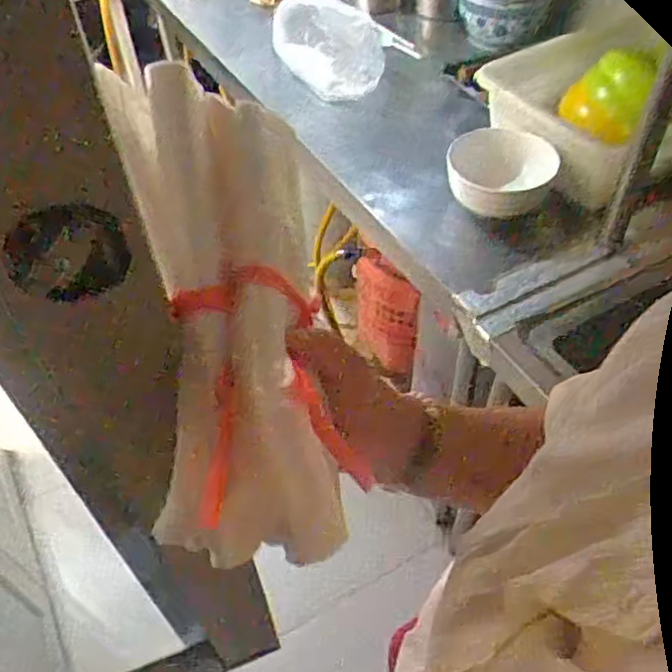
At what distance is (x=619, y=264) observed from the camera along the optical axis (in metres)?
0.979

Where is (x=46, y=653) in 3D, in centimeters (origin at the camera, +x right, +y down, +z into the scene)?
(-56.1, 61.5, 127.3)

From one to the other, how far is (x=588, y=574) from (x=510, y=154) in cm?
87.7

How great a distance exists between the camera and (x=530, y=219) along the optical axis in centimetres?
101.2

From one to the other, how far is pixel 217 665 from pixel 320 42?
1325mm

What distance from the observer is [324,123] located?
1.328 m

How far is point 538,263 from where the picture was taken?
999 millimetres

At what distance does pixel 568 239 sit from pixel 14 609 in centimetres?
117.7

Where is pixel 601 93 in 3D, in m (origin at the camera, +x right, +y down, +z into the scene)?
(0.471, -0.429, 1.165)

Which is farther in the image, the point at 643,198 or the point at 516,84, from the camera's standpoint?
the point at 516,84

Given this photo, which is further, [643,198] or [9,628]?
[9,628]

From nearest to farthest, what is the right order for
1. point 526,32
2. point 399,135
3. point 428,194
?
point 428,194
point 399,135
point 526,32

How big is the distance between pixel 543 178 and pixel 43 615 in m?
1.191

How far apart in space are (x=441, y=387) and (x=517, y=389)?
0.425 meters

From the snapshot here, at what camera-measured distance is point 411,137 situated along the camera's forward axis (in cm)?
128.2

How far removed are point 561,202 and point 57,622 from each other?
1.198 m

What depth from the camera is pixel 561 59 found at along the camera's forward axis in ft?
3.856

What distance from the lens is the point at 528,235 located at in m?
1.011

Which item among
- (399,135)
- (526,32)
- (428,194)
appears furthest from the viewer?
(526,32)

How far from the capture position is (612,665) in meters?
0.217

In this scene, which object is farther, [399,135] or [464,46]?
[464,46]

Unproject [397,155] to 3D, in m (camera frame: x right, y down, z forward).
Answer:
(0.119, -0.350, 1.275)

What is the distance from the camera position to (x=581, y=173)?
1002 mm
